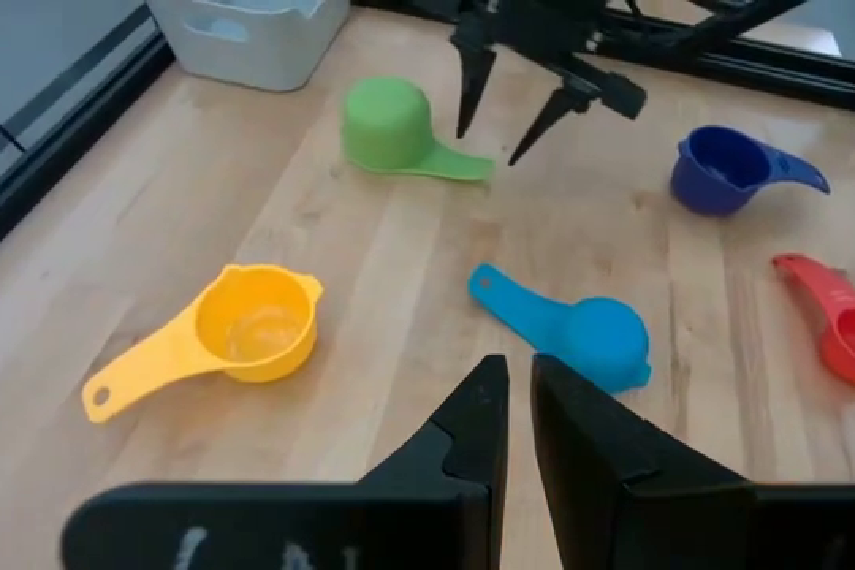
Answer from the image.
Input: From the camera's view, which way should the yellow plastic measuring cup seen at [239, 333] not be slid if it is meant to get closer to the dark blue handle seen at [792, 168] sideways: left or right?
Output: left
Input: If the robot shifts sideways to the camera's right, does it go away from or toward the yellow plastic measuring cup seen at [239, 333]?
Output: away from
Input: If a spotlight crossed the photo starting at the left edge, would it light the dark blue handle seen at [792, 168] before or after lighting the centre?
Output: after
